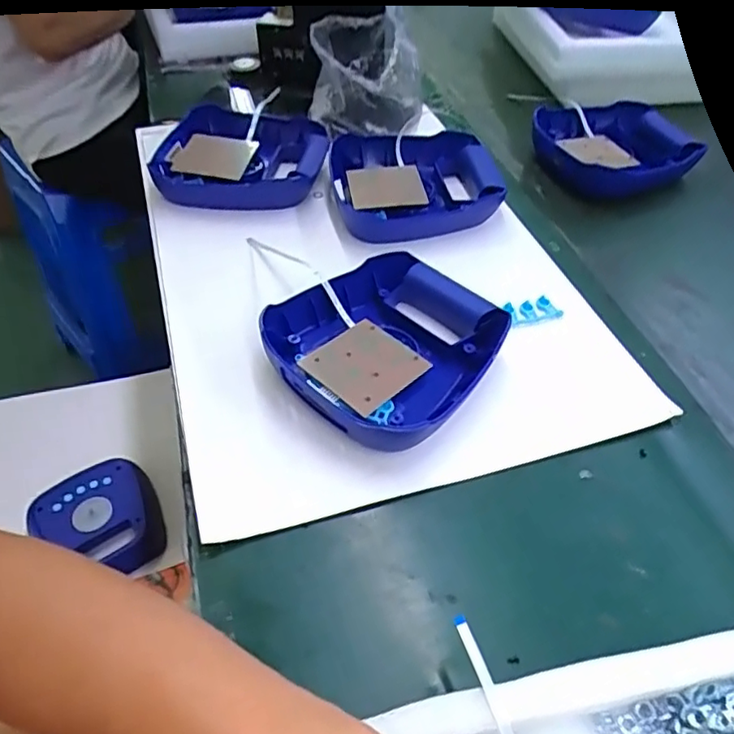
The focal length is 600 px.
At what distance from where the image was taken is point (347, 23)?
72.0cm

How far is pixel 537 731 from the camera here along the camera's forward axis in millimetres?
319

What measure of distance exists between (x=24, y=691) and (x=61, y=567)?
0.061 m

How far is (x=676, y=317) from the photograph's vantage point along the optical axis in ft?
1.925

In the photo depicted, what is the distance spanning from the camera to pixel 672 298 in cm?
61.1

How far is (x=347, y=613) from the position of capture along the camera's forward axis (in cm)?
37.7

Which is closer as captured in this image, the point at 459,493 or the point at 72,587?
the point at 72,587

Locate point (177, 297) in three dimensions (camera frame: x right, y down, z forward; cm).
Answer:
(-23.4, -8.6, 74.7)

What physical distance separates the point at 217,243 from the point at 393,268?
0.858 ft

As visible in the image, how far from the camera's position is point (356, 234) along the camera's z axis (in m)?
0.647

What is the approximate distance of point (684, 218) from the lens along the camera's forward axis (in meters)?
0.698

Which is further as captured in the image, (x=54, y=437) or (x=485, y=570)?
(x=54, y=437)

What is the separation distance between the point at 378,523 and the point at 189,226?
1.419 ft

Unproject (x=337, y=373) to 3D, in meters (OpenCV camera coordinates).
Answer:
(-0.024, 0.005, 0.480)

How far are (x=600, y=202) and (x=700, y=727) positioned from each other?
56.7 centimetres

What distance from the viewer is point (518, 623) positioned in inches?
14.85

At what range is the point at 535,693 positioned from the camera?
0.314 meters

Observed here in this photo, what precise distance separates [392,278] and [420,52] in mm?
520

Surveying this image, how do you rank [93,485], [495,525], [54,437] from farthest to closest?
[54,437]
[93,485]
[495,525]

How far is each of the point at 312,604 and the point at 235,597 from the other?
48mm

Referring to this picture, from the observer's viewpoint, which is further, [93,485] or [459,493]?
[93,485]

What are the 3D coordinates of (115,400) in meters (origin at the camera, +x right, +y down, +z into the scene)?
(-0.433, 0.058, 1.042)

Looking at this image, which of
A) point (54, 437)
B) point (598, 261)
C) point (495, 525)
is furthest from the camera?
point (54, 437)
